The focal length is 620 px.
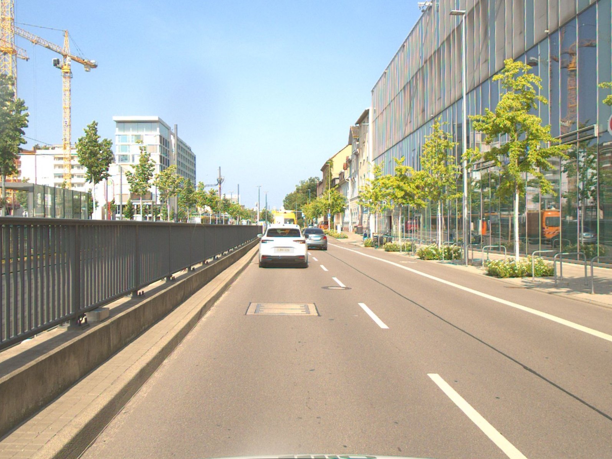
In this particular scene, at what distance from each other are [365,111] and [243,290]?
6672 centimetres

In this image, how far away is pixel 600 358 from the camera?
7474 millimetres

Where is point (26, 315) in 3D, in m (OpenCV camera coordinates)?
(-2.17, 0.64, 4.76)

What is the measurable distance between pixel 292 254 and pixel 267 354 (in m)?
14.6

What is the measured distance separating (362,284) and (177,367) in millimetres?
10100

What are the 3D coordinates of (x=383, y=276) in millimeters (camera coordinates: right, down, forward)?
(2394, 1385, 19159)

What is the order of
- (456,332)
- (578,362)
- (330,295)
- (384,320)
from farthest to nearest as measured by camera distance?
(330,295)
(384,320)
(456,332)
(578,362)

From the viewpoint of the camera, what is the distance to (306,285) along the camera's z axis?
1586 cm

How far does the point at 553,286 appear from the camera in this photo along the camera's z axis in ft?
53.9

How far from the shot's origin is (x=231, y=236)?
955 inches

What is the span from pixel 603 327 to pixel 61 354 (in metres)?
8.26

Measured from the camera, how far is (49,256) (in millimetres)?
5239

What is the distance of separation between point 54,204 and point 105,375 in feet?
79.2

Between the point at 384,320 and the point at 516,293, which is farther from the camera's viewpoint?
the point at 516,293

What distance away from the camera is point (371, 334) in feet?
28.7

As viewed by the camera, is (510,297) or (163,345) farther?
(510,297)

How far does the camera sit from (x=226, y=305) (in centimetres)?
1168

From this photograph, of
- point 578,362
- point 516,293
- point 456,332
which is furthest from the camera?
point 516,293

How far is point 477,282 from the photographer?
58.1 feet

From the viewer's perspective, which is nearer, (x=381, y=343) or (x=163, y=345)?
(x=163, y=345)

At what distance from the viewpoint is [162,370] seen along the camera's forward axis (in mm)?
6475

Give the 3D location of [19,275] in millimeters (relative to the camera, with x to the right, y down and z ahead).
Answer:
(-2155, 330, 4602)

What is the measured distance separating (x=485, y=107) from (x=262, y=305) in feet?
41.1
